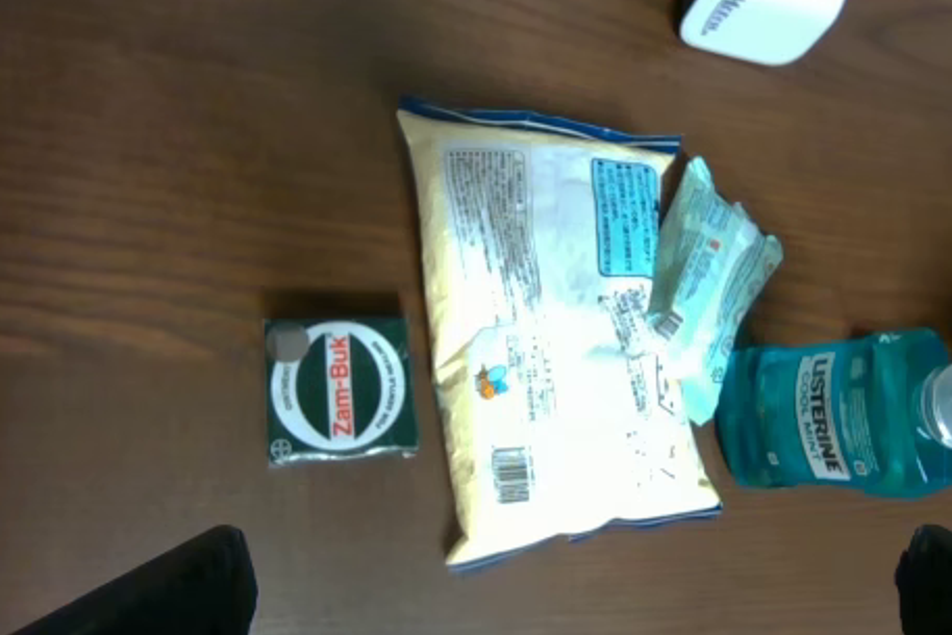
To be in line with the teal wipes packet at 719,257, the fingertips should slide 79 mm right.
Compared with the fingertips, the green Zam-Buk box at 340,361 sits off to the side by 99 mm left.
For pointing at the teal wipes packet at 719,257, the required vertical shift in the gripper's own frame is down.
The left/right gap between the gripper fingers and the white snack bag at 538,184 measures 14 mm left.
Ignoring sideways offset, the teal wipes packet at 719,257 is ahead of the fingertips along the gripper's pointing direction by 270 mm.
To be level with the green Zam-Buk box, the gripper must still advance 186 mm.
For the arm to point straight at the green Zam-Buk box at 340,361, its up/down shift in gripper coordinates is 70 mm down.
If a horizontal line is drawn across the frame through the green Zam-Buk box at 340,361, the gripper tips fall below it.
